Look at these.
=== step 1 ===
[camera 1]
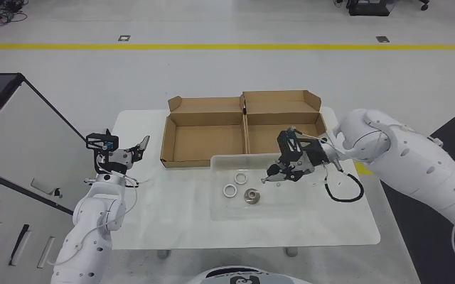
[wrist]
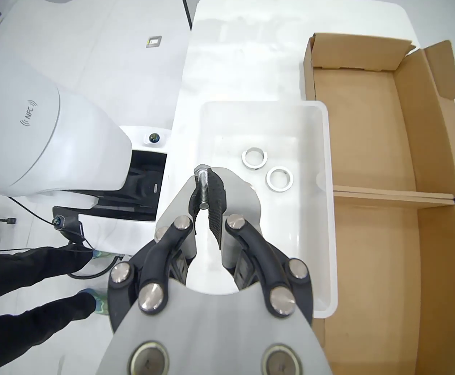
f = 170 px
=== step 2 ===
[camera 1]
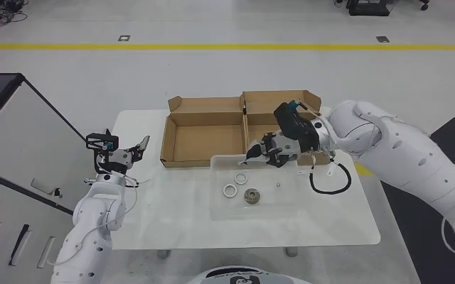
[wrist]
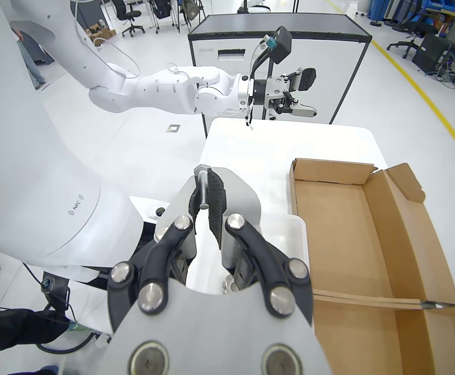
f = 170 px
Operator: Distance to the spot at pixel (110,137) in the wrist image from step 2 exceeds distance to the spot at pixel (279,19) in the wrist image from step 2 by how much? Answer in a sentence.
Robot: Behind the spot at pixel (279,19) in the wrist image from step 2, at a greater camera distance, sits the spot at pixel (110,137) in the wrist image from step 2, by 0.960 meters.
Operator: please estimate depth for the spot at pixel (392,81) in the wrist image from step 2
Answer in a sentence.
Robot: From the lens, the spot at pixel (392,81) in the wrist image from step 2 is about 2.085 meters away.
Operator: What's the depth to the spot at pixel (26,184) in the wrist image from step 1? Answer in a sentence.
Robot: The estimated depth of the spot at pixel (26,184) in the wrist image from step 1 from the camera is 0.241 meters.
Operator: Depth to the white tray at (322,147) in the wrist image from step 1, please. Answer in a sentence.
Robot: From the look of it, the white tray at (322,147) in the wrist image from step 1 is 0.250 meters from the camera.
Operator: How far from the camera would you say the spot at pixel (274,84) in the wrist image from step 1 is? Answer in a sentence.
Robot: The distance from the camera to the spot at pixel (274,84) in the wrist image from step 1 is 0.381 meters.
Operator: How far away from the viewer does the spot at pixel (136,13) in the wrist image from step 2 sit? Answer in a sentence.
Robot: From where the picture was taken, the spot at pixel (136,13) in the wrist image from step 2 is about 3.444 meters away.
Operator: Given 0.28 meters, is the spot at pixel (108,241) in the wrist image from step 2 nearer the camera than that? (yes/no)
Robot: No
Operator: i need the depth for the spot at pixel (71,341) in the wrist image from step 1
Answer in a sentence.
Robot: The estimated depth of the spot at pixel (71,341) in the wrist image from step 1 from the camera is 0.927 meters.
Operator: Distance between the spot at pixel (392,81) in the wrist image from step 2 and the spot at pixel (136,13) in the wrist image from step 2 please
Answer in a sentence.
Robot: The direct distance between the spot at pixel (392,81) in the wrist image from step 2 and the spot at pixel (136,13) in the wrist image from step 2 works out to 5.088 meters.
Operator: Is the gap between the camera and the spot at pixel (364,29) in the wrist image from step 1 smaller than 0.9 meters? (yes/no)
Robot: Yes
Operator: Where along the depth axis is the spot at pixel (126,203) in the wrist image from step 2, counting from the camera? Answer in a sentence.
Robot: The spot at pixel (126,203) in the wrist image from step 2 appears at a camera distance of 0.414 meters.
